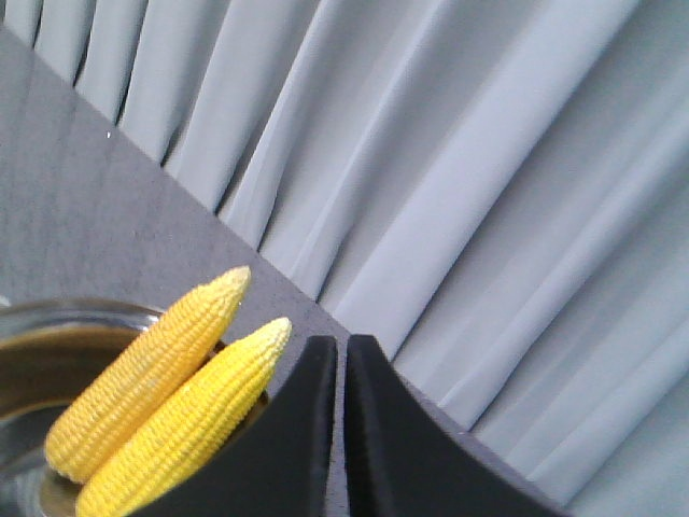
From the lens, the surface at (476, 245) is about 60.2 cm away.
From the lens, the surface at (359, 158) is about 60.7 cm away.
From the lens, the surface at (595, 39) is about 47.6 cm away.
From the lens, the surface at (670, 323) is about 52.2 cm away.
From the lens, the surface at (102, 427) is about 35.5 cm away.
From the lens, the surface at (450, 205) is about 57.1 cm away.
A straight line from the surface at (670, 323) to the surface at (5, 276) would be 66.5 cm long.
